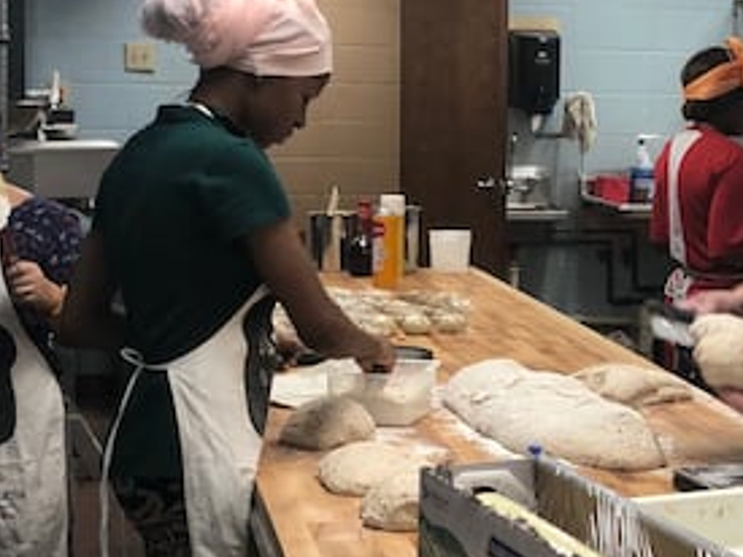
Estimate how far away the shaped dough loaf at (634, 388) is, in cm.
279.9
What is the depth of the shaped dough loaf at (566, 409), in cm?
247.9
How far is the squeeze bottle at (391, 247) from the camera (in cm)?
451.6
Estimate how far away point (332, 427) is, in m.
2.480
